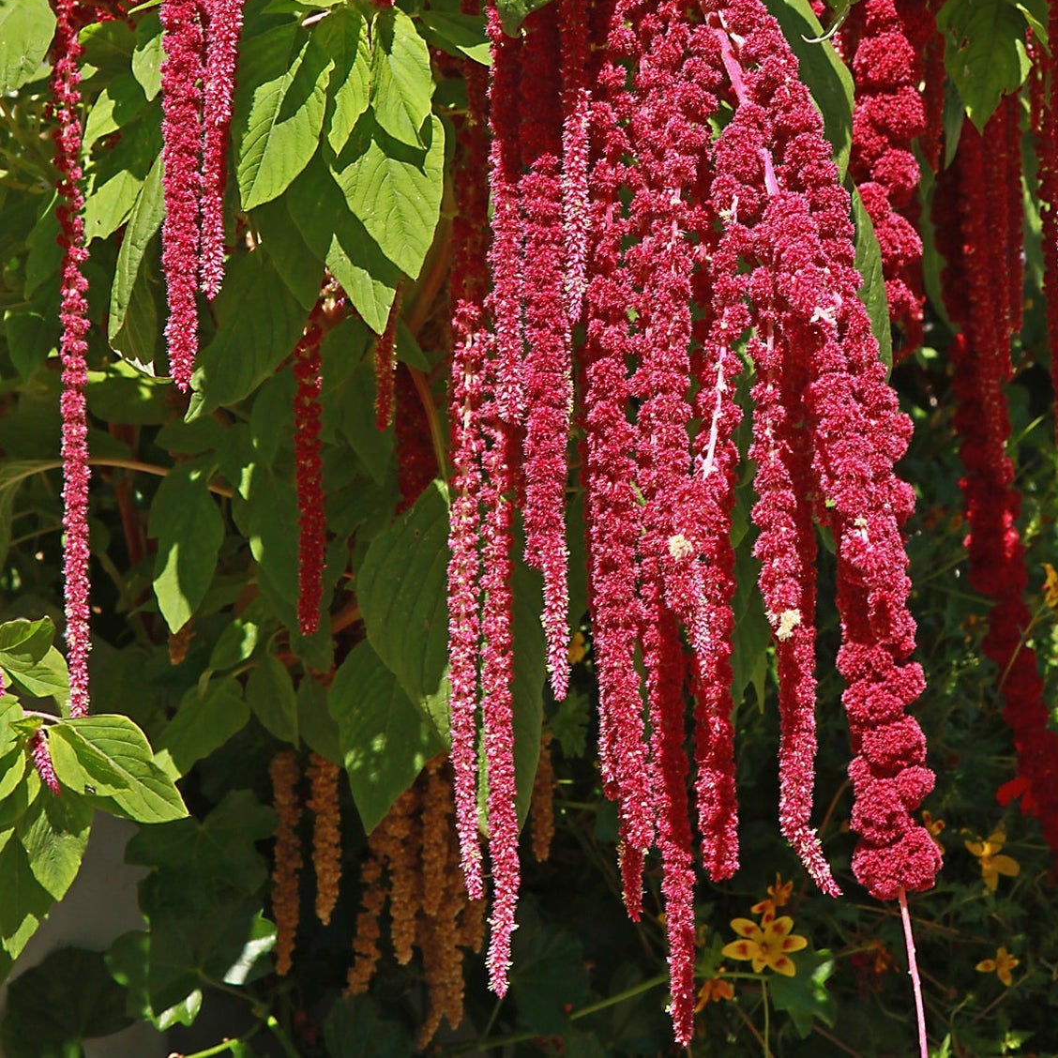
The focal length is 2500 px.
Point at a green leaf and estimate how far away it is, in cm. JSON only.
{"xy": [808, 50], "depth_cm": 95.2}
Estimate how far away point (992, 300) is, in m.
1.124
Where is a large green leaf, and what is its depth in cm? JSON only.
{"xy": [411, 595], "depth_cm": 104.8}
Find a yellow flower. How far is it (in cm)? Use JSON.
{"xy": [764, 944], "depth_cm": 137.3}
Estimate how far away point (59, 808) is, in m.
1.000
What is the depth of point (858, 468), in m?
0.777
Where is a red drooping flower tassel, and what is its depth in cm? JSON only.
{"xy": [308, 476], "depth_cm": 101.3}
